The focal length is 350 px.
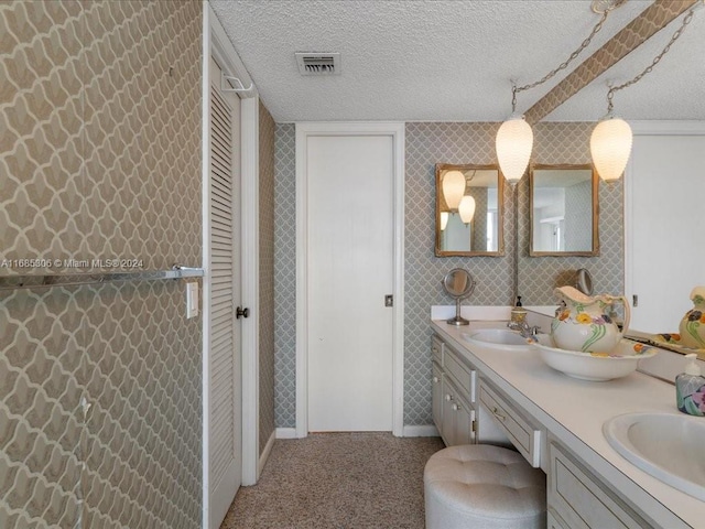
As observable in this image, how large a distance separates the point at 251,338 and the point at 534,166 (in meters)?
2.01

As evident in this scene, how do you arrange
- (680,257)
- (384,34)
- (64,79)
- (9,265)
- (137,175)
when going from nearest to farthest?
(9,265), (64,79), (137,175), (680,257), (384,34)

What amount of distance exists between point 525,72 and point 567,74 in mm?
225

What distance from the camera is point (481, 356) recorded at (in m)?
1.57

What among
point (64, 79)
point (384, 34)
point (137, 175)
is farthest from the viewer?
point (384, 34)

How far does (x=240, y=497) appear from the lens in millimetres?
1925

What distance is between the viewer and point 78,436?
74 cm

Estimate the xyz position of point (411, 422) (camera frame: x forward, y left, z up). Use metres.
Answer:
(2.57, -0.44, -1.18)

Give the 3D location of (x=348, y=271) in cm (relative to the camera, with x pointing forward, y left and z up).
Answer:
(264, 3, -5)

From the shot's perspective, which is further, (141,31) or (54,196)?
(141,31)

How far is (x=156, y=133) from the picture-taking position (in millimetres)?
1027

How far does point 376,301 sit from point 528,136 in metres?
1.47

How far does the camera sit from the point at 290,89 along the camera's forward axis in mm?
2086

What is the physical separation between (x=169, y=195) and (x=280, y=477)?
5.97 feet

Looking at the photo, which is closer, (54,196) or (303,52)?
(54,196)

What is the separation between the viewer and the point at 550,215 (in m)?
2.09

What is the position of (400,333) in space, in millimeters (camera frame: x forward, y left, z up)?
(2545, -353, -508)

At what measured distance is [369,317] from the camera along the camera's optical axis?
2.64 m

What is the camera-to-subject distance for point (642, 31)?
4.61ft

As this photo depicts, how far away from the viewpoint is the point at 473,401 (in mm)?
1701

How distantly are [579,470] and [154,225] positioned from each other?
133 centimetres

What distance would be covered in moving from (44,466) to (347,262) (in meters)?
2.09

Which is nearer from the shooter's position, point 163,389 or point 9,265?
point 9,265
